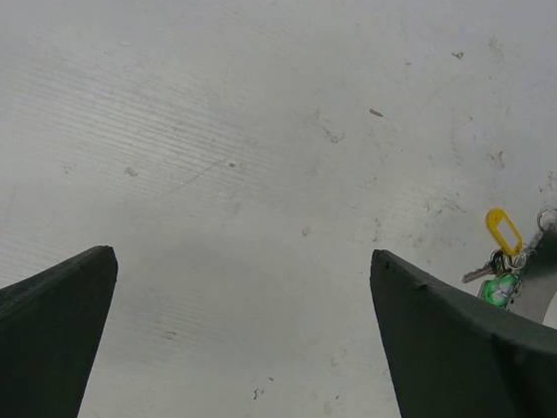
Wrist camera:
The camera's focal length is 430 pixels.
> What is the forward (approach-axis) distance from the jaw tips to the yellow-tagged key?
About 154 mm
> How far does the yellow-tagged key sit to either side of the jaws?
Right 216 mm
